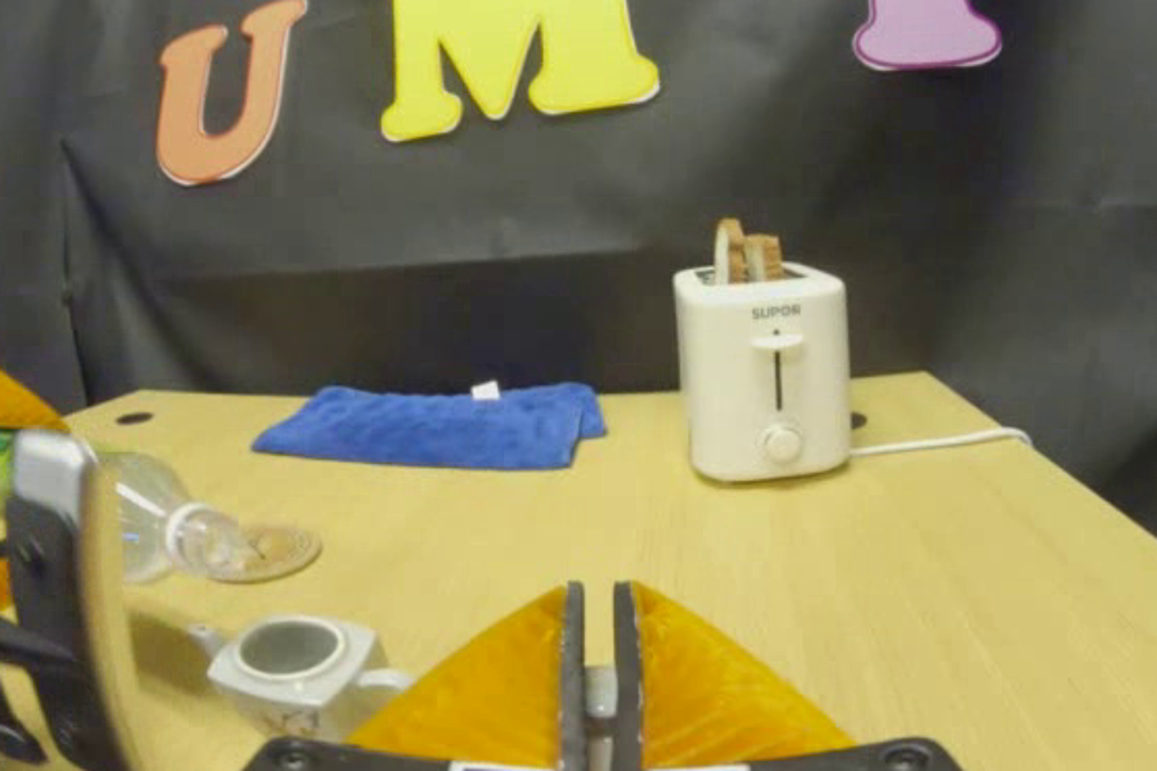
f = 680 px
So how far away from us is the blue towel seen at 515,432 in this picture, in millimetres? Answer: Approximately 659 millimetres.
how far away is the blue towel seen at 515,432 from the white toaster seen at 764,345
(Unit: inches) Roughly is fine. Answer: Somewhere around 11 inches.
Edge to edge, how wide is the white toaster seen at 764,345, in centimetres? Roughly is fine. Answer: 13 centimetres wide.
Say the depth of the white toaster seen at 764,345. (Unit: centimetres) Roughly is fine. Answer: It's 47 centimetres away.
